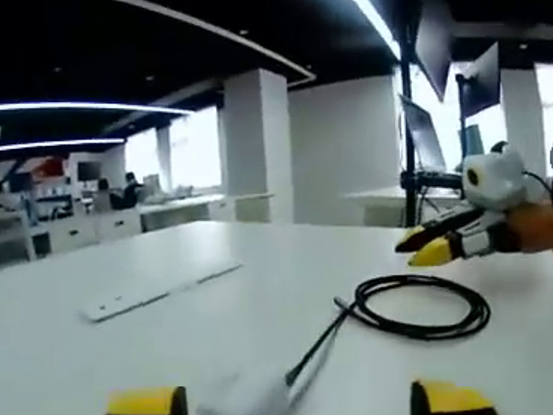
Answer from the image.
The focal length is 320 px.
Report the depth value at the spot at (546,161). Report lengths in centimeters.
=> 347 cm or so.
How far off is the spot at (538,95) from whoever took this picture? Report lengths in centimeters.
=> Depth: 340 cm.
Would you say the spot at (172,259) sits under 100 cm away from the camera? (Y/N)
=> Y.
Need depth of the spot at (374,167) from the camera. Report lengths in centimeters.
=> Estimated at 500 cm.
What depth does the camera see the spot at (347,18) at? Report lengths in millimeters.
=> Close to 3373 mm.
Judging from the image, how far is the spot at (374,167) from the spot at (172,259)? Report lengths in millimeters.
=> 4795 mm
